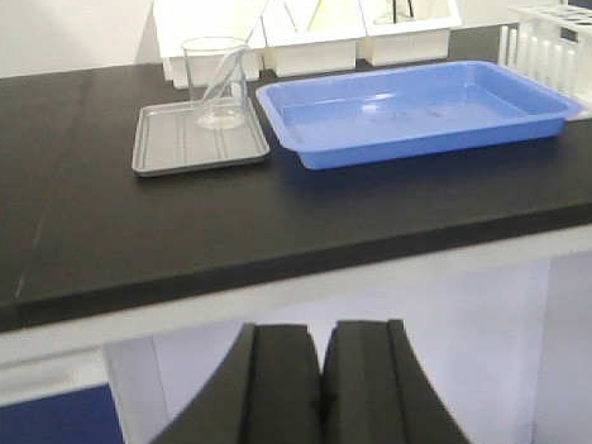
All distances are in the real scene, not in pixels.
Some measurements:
distance pixel (444, 258) to pixel (157, 146)	14.4in.
depth to pixel (225, 144)	27.8in.
more distant of pixel (47, 154) / pixel (19, 333)	Pixel (47, 154).
pixel (356, 396) or pixel (444, 258) farther away	Pixel (444, 258).
